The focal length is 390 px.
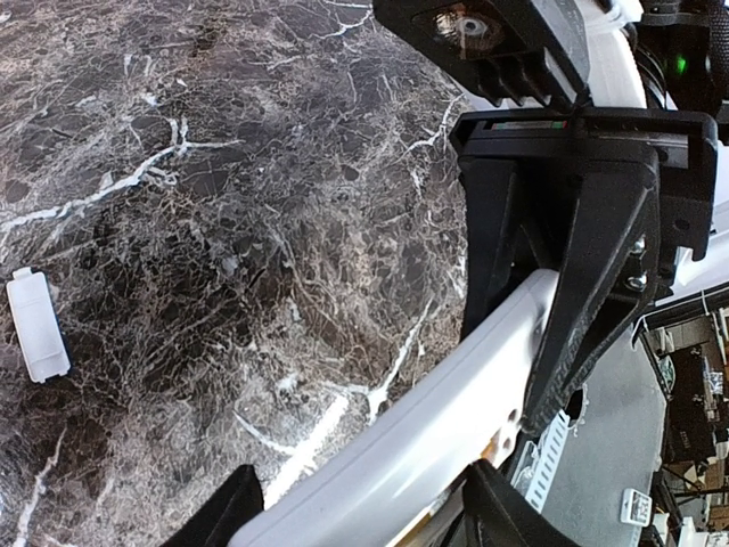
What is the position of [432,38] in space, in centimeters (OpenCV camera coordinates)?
(1.7, -5.3, 7.5)

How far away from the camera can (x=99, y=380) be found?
0.557ft

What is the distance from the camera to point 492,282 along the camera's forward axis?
115 millimetres

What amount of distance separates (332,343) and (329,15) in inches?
14.49

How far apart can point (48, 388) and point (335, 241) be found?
212 mm

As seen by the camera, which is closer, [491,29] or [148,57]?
[491,29]

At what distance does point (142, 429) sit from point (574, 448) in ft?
1.45

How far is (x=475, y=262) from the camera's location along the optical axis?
119mm

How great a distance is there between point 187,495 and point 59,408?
0.08 metres

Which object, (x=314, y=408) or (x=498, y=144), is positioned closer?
(x=498, y=144)

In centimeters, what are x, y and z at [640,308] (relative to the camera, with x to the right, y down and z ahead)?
(10.4, 1.2, 11.6)

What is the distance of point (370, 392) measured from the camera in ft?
0.85

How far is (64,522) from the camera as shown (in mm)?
132

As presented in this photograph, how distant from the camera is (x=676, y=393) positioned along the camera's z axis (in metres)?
2.56

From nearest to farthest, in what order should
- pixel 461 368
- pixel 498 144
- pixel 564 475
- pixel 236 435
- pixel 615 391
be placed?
pixel 461 368 < pixel 498 144 < pixel 236 435 < pixel 564 475 < pixel 615 391

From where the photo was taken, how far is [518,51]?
0.229 feet

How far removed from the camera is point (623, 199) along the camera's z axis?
0.286 ft
